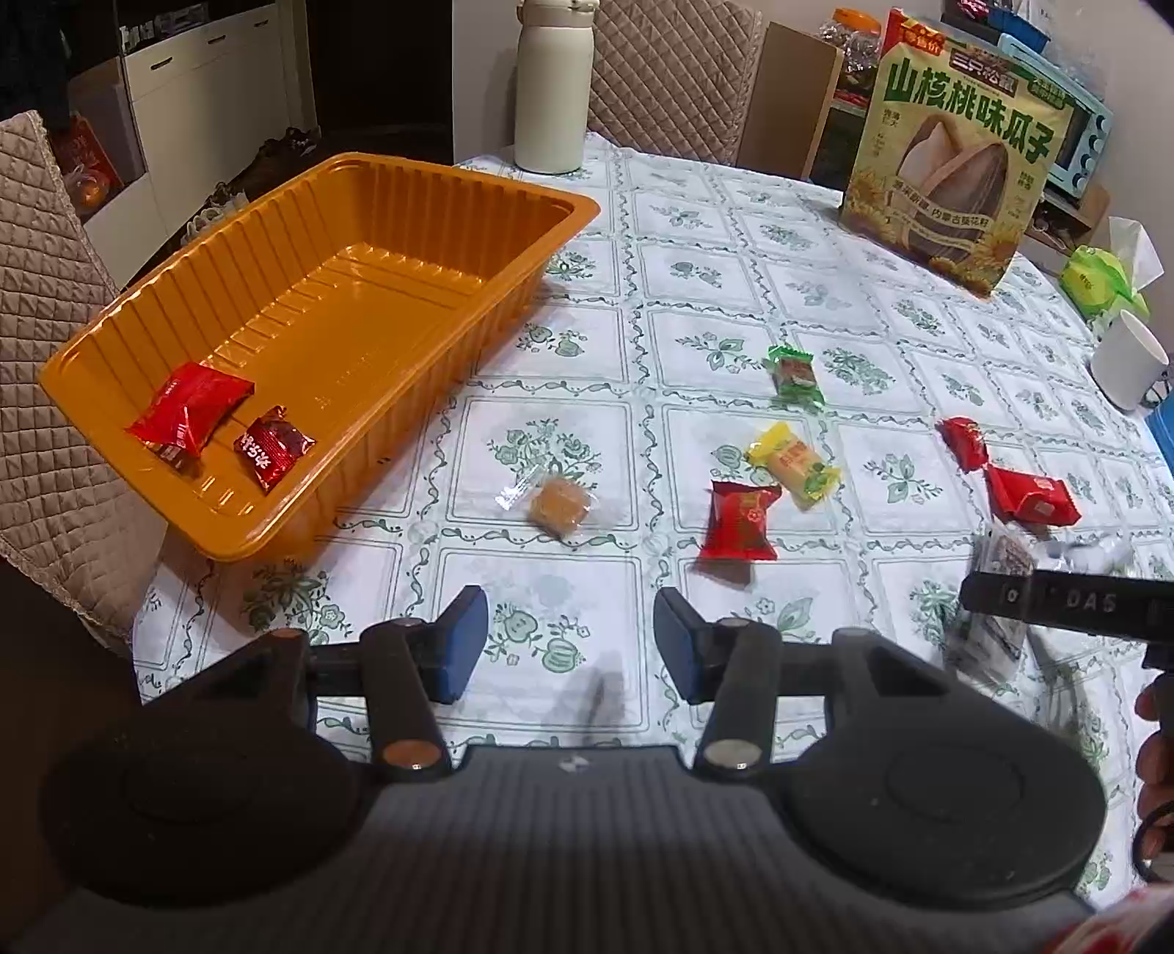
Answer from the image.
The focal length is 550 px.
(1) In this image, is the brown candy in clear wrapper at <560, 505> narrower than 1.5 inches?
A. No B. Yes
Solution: B. Yes
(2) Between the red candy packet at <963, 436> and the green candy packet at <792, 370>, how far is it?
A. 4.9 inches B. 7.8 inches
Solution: A. 4.9 inches
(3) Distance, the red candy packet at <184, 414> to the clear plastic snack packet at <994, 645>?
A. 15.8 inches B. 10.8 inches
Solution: A. 15.8 inches
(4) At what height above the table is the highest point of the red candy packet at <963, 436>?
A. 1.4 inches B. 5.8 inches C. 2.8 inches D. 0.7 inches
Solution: D. 0.7 inches
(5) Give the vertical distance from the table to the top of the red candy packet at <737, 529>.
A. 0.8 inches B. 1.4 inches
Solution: A. 0.8 inches
